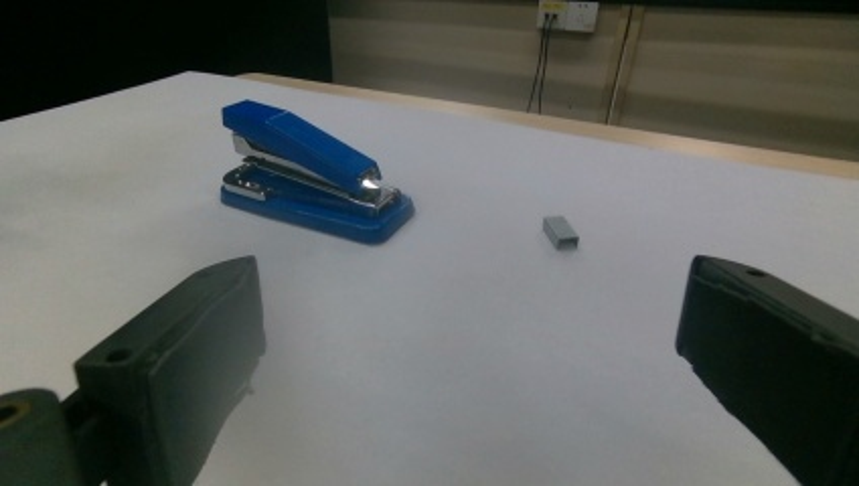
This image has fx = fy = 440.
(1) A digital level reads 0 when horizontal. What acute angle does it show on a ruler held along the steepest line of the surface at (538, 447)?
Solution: about 0°
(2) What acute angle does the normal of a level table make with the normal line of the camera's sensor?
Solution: about 55°
